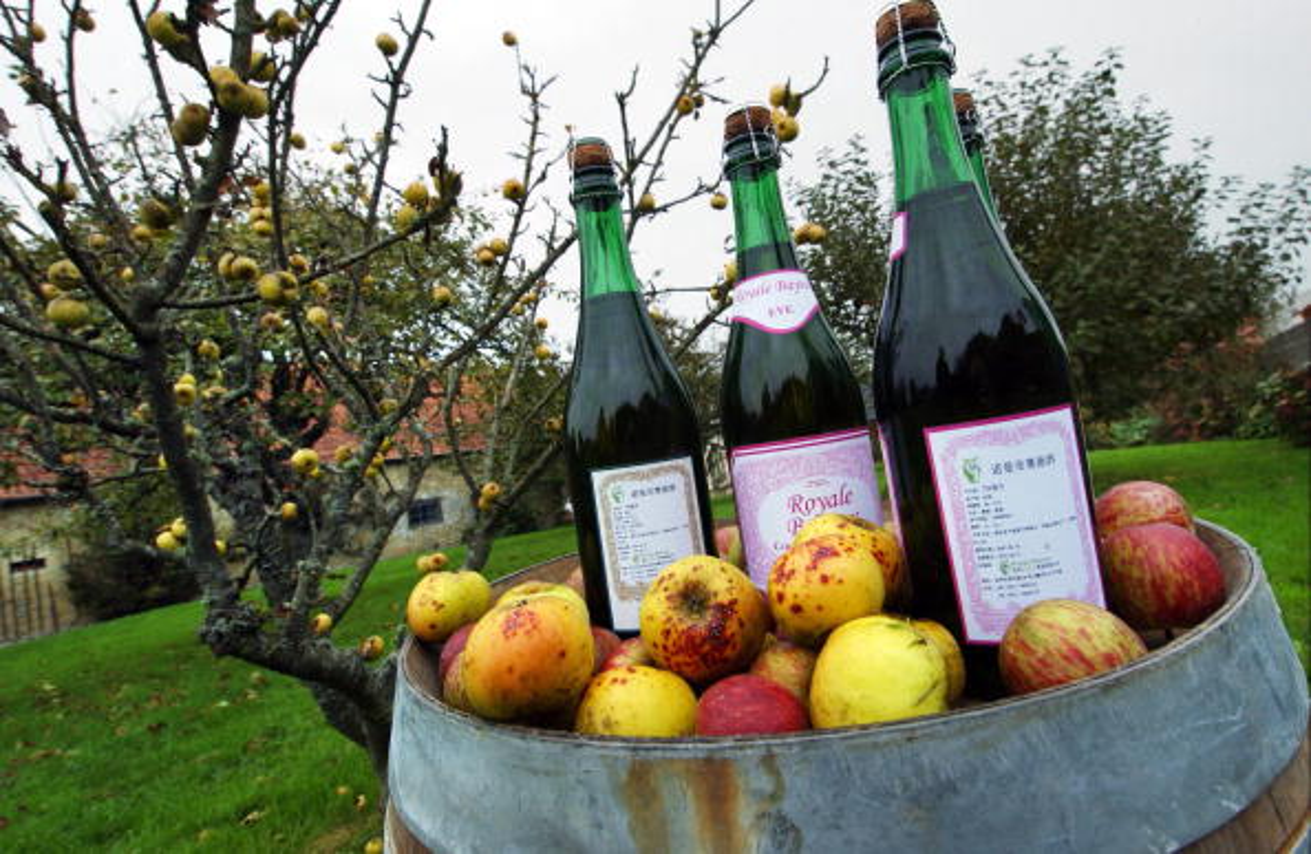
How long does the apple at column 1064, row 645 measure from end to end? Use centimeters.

8 cm

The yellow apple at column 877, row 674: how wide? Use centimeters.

7 cm

